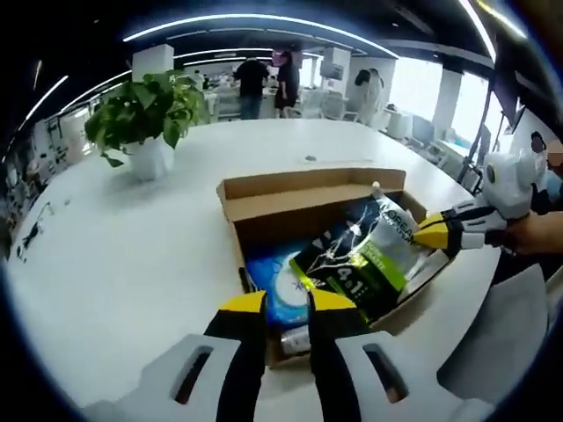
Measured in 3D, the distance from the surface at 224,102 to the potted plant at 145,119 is 282.5 cm.
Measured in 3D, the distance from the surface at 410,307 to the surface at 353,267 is 13.7 cm.
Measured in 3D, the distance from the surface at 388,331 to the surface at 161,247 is 37.4 cm.
